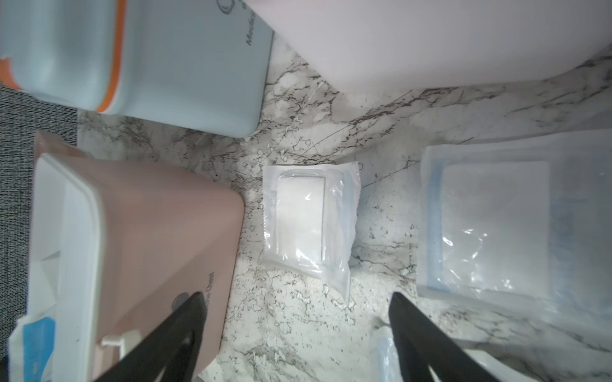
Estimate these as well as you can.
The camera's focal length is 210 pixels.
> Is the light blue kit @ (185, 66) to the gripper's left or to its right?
Left!
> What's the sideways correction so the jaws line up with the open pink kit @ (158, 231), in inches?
Should be 4.1 inches to the left.
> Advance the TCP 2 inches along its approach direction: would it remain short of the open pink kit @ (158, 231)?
yes
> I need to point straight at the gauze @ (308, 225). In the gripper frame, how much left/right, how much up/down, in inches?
Go 0.3 inches to the right and 1.2 inches down.
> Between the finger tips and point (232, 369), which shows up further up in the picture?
In the picture, the finger tips appear further up.
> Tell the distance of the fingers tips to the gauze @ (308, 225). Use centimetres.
Distance is 10.5 centimetres.
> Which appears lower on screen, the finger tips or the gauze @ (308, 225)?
The finger tips are lower in the photo.
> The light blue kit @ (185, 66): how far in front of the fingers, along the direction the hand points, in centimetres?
10.6 centimetres along the approach axis.
